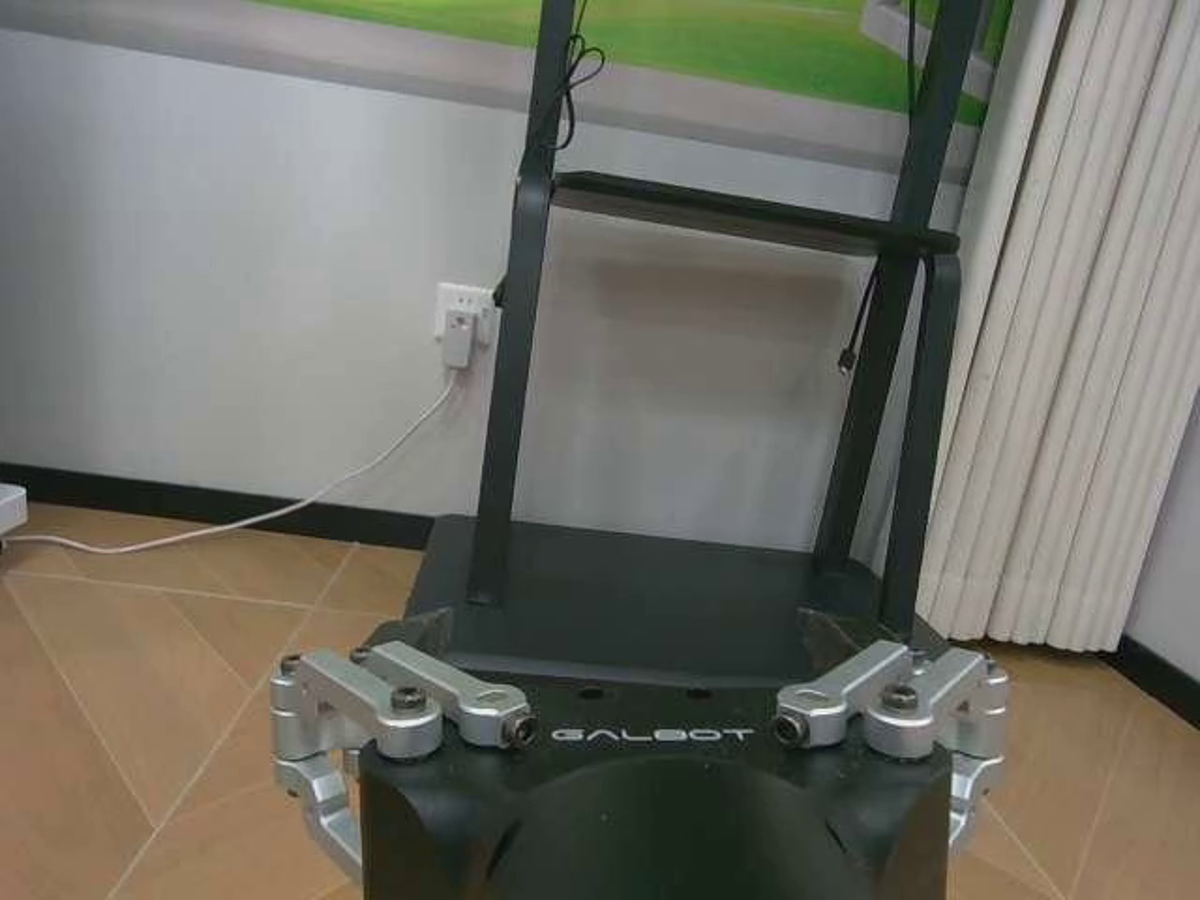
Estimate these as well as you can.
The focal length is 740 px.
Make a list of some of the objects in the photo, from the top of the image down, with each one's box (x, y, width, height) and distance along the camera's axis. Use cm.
- white curtain: [919, 0, 281, 651]; 104.6 cm
- black cable: [838, 0, 81, 375]; 103.2 cm
- black metal stand: [465, 0, 517, 638]; 88.1 cm
- black cable: [534, 0, 74, 150]; 101.8 cm
- white wall socket: [433, 283, 64, 62]; 111.8 cm
- white power adapter: [441, 309, 37, 60]; 110.2 cm

